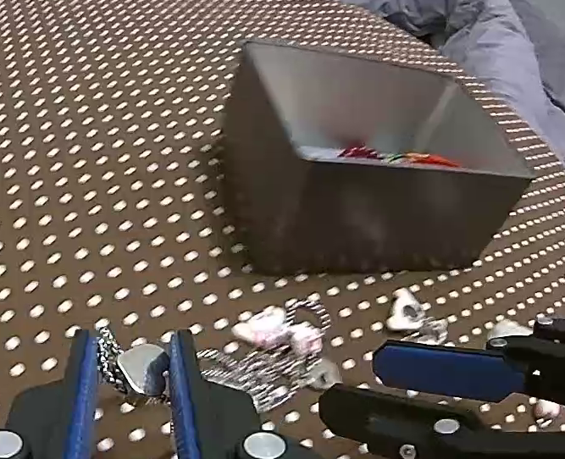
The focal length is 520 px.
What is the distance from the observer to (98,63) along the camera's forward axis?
313 mm

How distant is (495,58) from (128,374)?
3.449 feet

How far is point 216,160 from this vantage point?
0.277m

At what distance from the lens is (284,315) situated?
221 millimetres

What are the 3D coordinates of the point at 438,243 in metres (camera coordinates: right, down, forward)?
(0.079, 0.007, 0.256)

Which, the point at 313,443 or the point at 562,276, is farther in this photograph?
the point at 562,276

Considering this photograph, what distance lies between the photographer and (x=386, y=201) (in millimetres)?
218

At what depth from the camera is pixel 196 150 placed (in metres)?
0.278

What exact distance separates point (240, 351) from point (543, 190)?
1.012 ft

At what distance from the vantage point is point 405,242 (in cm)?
24.6

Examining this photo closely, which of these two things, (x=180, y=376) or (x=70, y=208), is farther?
(x=70, y=208)

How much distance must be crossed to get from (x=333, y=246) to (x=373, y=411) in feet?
0.301

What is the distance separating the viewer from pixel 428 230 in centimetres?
24.4

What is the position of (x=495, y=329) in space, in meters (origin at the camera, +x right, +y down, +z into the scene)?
(0.113, 0.050, 0.253)

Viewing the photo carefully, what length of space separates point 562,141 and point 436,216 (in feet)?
3.124

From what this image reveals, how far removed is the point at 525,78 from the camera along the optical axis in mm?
958

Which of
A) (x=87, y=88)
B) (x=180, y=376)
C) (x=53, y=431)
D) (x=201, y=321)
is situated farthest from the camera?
(x=87, y=88)

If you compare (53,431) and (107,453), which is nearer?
(53,431)

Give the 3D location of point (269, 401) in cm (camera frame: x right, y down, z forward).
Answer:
(-0.2, 6.4, 19.0)

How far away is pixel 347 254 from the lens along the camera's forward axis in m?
0.239

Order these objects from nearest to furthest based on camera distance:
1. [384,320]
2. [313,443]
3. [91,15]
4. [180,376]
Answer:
[180,376] → [313,443] → [384,320] → [91,15]

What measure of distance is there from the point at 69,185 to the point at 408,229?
15.9 centimetres

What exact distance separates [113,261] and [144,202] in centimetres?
4.0
